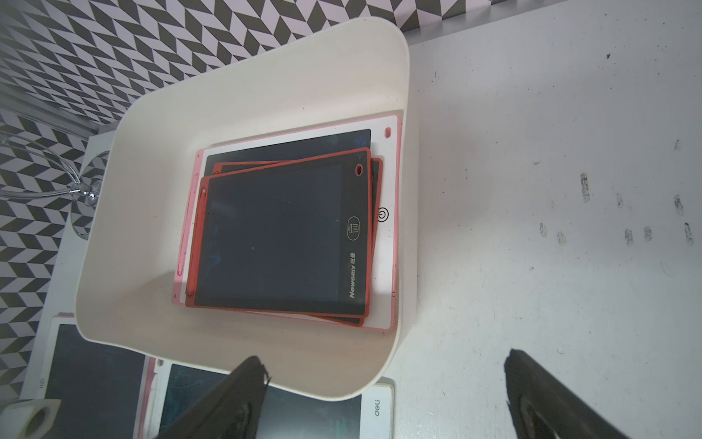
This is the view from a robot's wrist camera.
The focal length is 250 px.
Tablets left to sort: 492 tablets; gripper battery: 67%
1. How far from the red-framed writing tablet located at (280, 236) is the spot at pixel (201, 97)? Reply in plain English.
I get 0.179 m.
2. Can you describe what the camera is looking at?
A white bin holding a stack of writing tablets sits on a scuffed white surface, with more tablets lying beside it. A black, white and grey geometric pattern runs along the back and left, and two dark gripper fingers show at the bottom edge.
3. Does the spot at pixel (353, 96) or the spot at pixel (101, 113) sit farther from the camera? Reply in plain English.
The farther one is the spot at pixel (101, 113).
4. Of the spot at pixel (261, 143) and the red-framed writing tablet located at (280, 236), which has the smaller depth? Reply in plain English.
I'd say the red-framed writing tablet located at (280, 236).
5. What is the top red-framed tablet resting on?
Other tablets in the stack
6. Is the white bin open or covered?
Open, with no lid
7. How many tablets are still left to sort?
There are 492 tablets left to sort.
8. Distance of the storage box located at (265, 87) from the lens? Reply in plain English.
That's 0.256 m.
